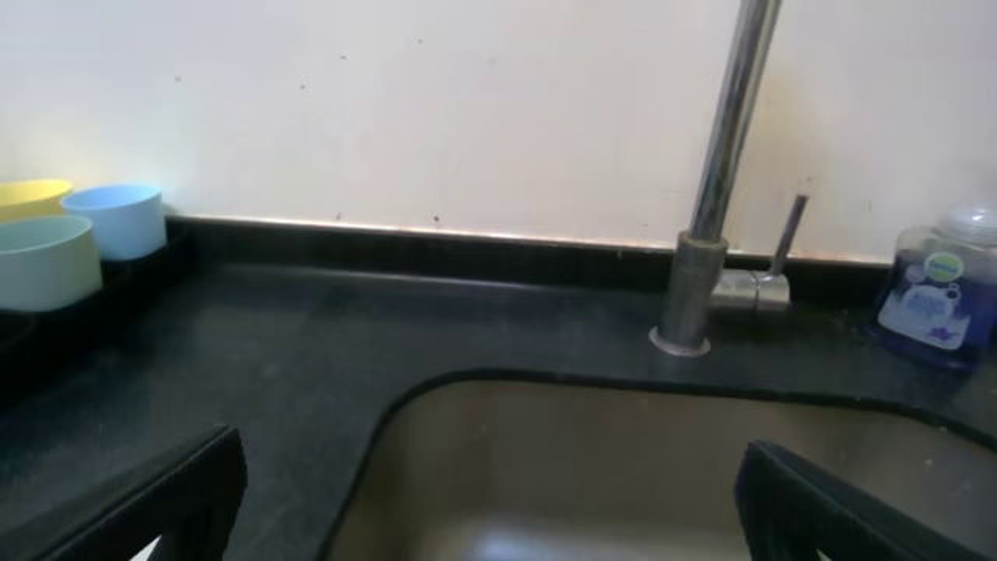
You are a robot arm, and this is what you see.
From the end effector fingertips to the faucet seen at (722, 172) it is 32.0 cm.
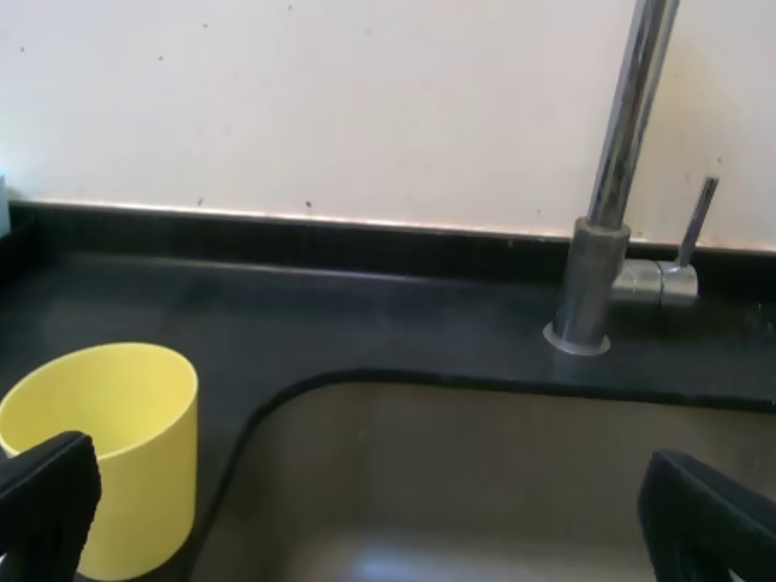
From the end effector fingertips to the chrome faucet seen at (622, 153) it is 32.0 cm.
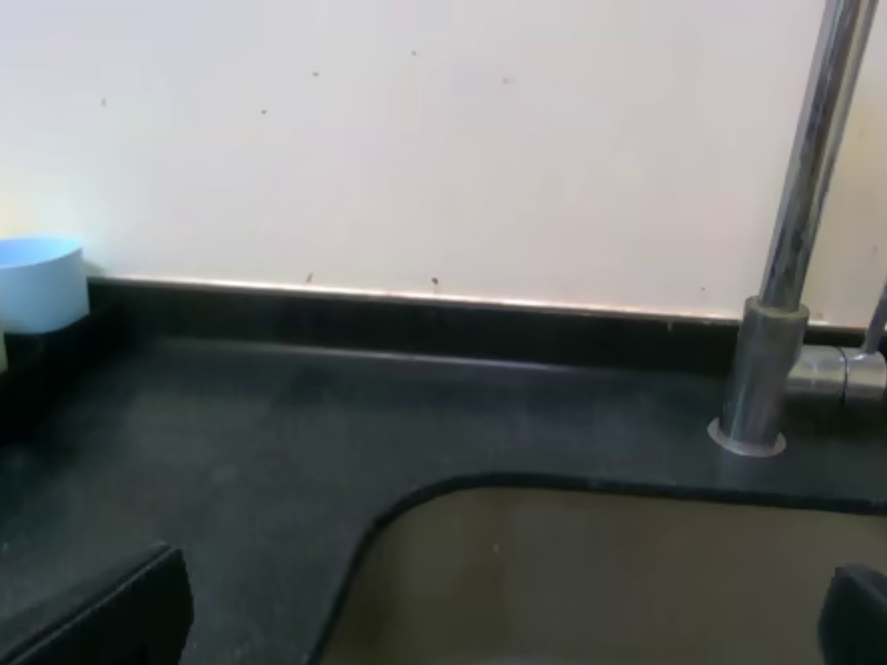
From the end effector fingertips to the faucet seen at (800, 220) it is 32.0 cm.
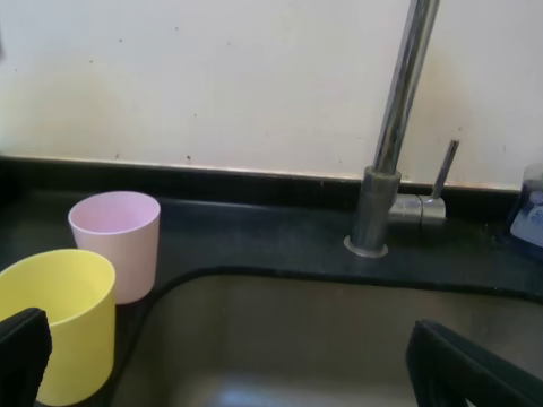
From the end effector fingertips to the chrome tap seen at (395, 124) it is 32.0 cm.
